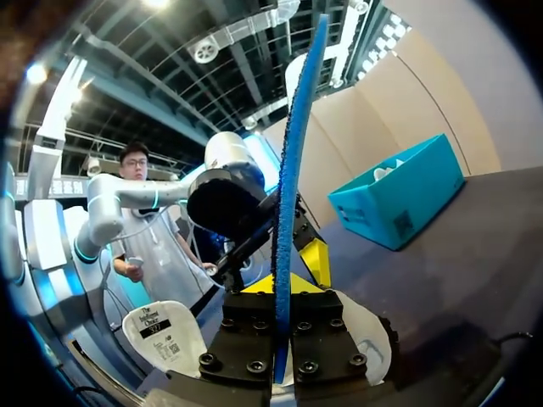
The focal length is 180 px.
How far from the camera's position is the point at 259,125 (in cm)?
568.3

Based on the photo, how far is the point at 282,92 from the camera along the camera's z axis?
485.8 centimetres

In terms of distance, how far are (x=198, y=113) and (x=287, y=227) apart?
18.923ft

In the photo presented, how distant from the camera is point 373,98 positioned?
1775 mm

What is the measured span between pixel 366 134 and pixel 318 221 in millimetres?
1238

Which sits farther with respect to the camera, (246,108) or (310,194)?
(246,108)

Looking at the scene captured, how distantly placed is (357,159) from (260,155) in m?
1.116

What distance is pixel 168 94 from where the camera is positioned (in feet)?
10.358

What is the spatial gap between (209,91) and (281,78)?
2173 millimetres

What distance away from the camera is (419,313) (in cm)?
13.5

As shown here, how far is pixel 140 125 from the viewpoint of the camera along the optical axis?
129.48 inches

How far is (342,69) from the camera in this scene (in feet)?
13.467

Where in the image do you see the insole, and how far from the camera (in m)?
(293, 170), 0.067 m

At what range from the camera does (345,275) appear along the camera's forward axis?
33.3cm

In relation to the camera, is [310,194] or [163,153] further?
[163,153]

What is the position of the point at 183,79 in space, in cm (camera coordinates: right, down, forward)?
(-250.8, -324.7, 307.2)

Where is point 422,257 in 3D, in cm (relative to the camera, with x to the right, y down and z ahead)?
(22.6, 8.0, 22.0)
